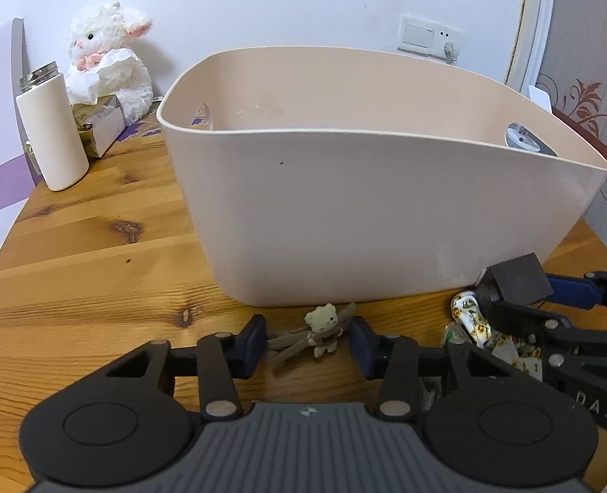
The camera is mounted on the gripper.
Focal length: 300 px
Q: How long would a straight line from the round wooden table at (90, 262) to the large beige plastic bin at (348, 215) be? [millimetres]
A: 216
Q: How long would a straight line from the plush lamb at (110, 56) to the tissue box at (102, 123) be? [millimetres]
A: 124
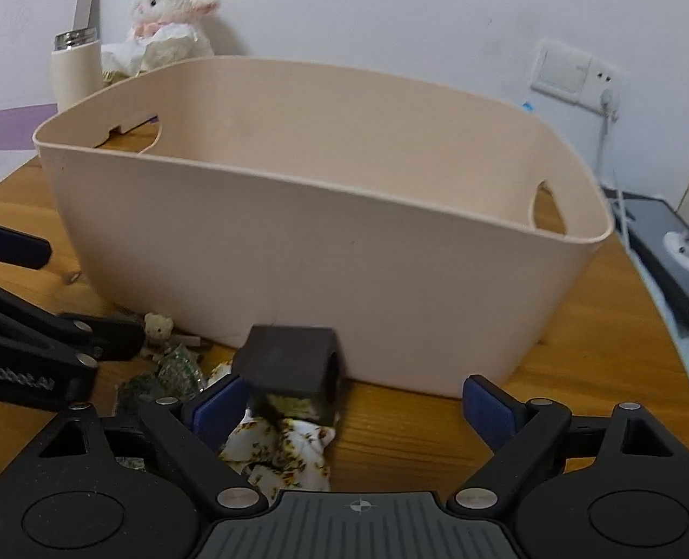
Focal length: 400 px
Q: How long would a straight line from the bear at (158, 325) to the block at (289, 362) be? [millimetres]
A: 90
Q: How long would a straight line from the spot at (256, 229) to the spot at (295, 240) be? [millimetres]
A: 16
